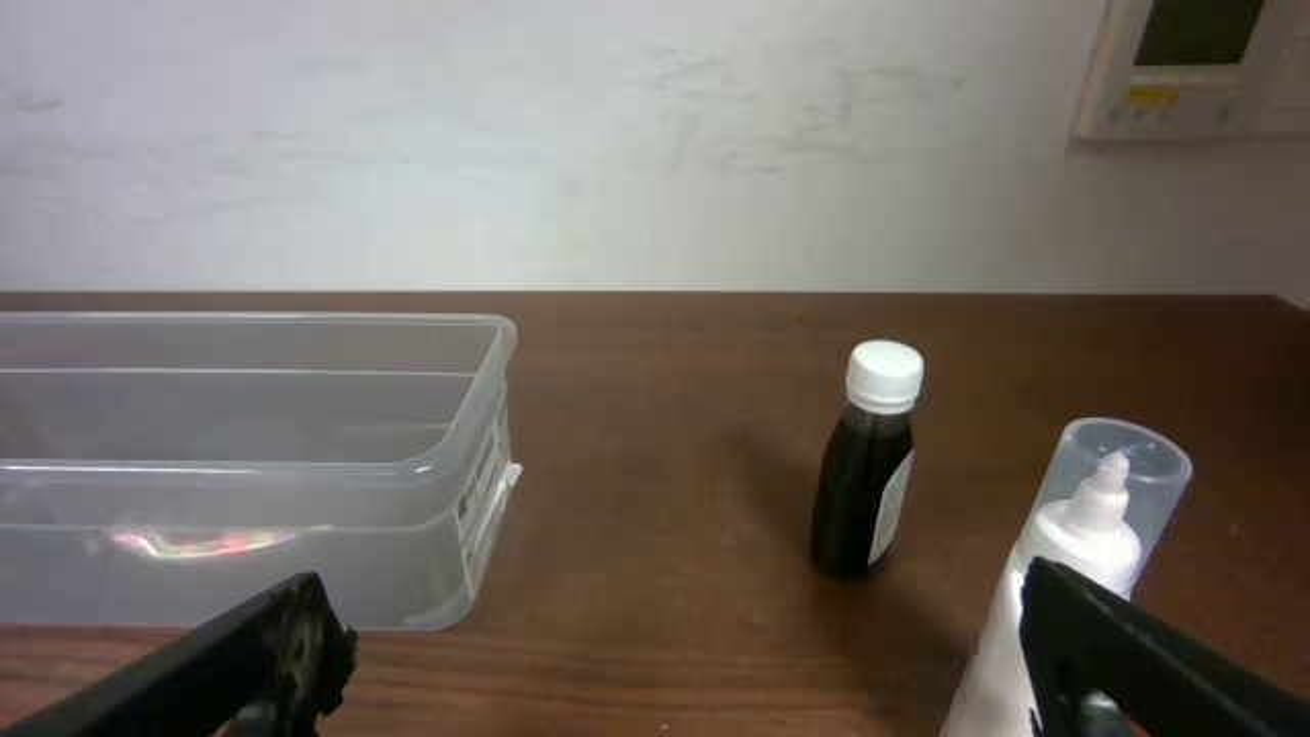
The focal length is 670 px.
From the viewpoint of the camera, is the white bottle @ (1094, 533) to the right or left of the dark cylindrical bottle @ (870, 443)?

right

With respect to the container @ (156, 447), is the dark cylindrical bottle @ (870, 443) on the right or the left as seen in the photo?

right

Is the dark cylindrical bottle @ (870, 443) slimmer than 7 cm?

yes

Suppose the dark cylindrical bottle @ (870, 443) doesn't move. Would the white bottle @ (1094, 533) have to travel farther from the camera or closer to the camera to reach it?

farther

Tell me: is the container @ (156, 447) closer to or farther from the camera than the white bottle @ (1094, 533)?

farther

